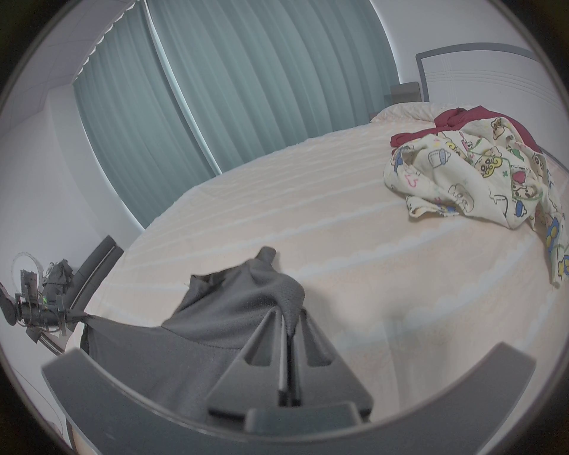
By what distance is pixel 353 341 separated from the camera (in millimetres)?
97

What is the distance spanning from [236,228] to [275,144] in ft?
3.732

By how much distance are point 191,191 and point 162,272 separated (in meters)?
0.905

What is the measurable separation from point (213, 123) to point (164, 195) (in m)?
1.010

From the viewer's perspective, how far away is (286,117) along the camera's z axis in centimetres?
106.5

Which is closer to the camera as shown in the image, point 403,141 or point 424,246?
point 424,246

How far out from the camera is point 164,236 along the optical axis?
1.535 feet

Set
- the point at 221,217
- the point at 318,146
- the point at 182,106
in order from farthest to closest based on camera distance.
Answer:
the point at 182,106 → the point at 318,146 → the point at 221,217

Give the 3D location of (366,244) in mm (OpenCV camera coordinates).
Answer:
(94, 19, 163)

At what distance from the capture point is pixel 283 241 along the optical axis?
0.221 metres

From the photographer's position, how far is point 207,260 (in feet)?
0.826

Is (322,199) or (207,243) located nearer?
(322,199)

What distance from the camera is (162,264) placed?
309 mm

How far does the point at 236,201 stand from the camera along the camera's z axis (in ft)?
1.409

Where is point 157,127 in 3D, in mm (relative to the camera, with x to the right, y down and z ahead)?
(-1186, -939, 1018)

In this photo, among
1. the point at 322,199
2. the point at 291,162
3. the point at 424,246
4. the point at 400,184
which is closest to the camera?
the point at 424,246

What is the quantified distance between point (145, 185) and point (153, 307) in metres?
1.906

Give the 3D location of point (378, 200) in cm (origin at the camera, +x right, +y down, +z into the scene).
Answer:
(14.5, -4.2, 21.1)

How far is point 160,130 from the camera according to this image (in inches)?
40.92

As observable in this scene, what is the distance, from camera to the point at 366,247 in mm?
160

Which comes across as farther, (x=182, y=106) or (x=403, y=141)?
(x=182, y=106)

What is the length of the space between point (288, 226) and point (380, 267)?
14.7cm

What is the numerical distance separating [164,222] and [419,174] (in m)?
0.917
